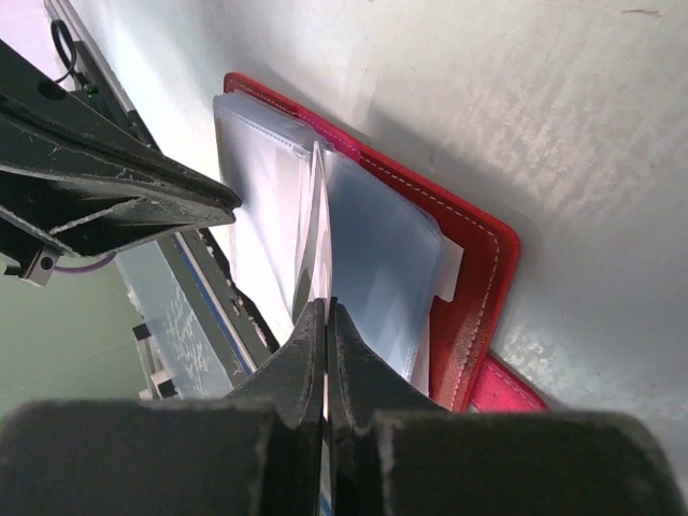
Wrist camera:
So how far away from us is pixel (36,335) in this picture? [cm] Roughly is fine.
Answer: 143 centimetres
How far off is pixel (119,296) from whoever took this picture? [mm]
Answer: 1537 millimetres
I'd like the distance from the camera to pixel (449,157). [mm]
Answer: 121 millimetres
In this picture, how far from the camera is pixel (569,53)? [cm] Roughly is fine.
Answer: 9 centimetres
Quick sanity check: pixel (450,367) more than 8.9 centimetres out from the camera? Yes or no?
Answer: yes
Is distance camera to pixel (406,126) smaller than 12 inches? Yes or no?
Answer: yes
